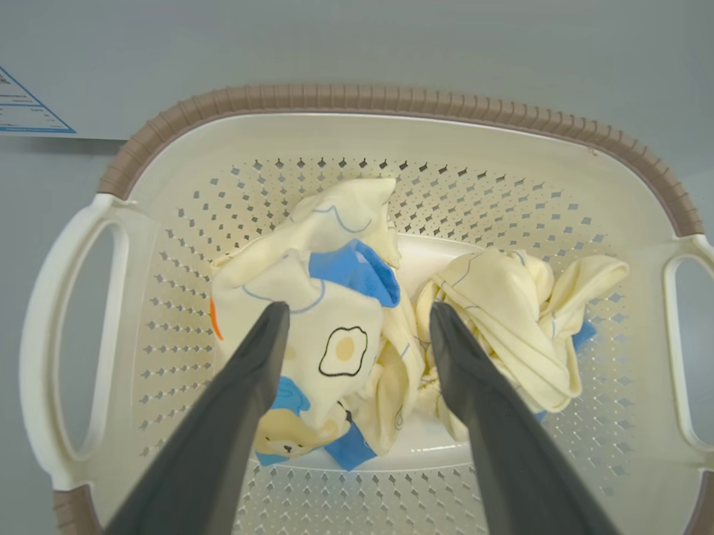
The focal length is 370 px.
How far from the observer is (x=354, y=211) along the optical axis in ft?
0.685

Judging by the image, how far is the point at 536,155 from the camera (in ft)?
0.608

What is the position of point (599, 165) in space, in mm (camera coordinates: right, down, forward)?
(120, -50, 177)

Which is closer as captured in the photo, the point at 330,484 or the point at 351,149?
the point at 351,149

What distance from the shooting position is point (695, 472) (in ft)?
0.524

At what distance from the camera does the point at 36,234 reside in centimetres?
28.6

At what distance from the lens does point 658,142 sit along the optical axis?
9.22 inches

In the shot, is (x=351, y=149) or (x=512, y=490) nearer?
(x=512, y=490)

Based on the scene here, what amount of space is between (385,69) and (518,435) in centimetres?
17.2

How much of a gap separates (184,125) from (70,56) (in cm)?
7.3

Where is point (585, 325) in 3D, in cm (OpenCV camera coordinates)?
(14.3, 3.6, 22.6)

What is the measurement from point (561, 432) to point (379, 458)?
0.125 meters

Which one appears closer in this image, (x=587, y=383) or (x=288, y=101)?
(x=288, y=101)

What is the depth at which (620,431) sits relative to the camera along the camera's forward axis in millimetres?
196

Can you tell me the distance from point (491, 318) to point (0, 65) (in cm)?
29.7

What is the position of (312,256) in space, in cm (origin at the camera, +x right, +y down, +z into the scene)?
(-2.4, -0.5, 19.7)

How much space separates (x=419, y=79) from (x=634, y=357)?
0.190m

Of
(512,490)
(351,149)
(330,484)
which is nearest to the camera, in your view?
(512,490)

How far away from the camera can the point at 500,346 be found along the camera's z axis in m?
0.205

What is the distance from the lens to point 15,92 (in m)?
0.201

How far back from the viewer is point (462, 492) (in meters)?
0.251

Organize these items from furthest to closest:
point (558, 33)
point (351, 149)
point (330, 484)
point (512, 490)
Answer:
point (330, 484), point (351, 149), point (558, 33), point (512, 490)

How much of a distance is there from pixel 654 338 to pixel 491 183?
119mm
